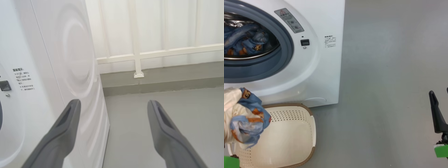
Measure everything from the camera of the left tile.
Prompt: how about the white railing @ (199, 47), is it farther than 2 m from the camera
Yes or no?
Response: No

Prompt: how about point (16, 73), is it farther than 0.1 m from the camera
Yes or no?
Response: Yes

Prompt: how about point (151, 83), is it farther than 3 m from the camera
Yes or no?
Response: No

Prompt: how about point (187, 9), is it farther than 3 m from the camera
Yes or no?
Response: No

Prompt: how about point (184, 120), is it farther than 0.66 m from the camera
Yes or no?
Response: Yes

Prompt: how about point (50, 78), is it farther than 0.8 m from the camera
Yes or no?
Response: No

